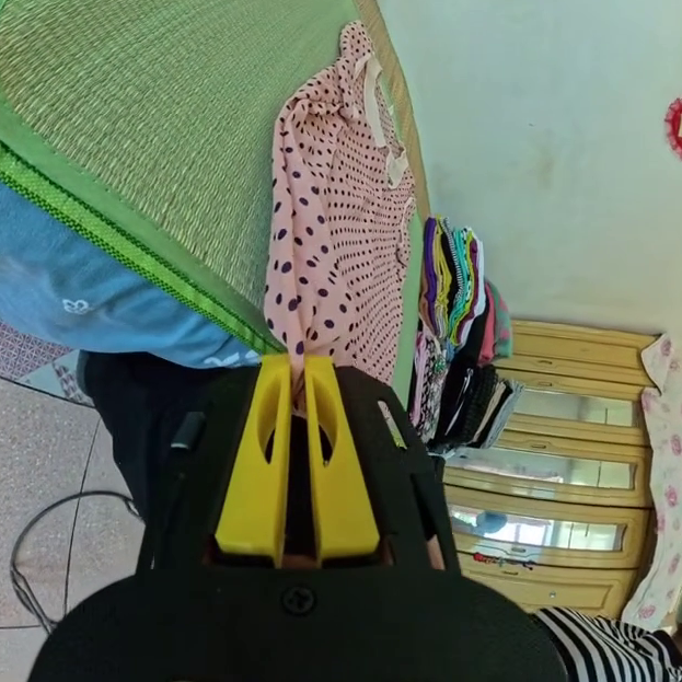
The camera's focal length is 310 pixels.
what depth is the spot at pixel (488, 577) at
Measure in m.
1.682
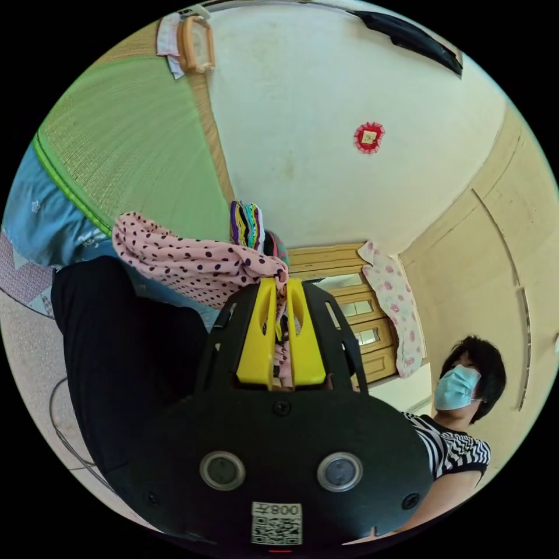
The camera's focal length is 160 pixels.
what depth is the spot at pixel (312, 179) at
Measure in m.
1.461
